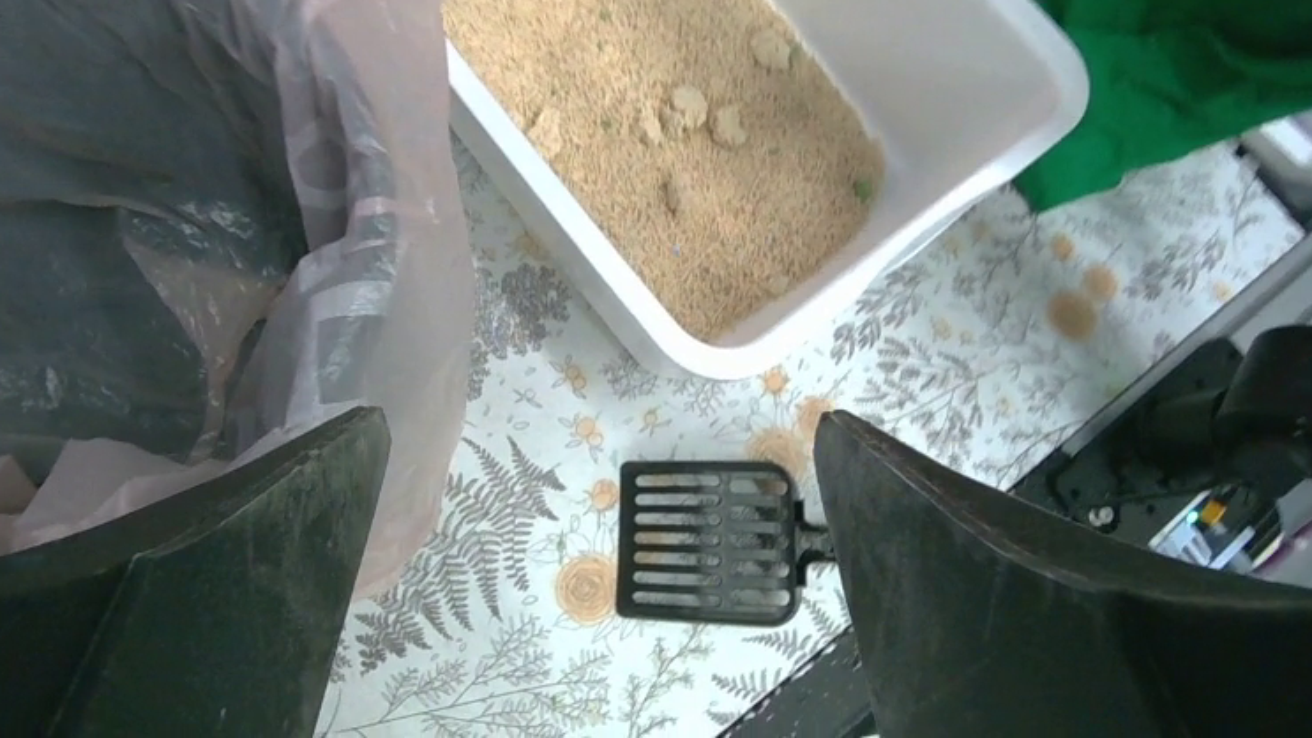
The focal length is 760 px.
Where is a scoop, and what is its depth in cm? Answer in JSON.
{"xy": [708, 541], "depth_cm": 45.6}
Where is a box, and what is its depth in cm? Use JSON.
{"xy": [691, 353], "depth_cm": 35.8}
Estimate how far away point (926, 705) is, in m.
0.099
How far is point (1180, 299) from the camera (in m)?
0.577
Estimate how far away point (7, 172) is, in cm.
32.6
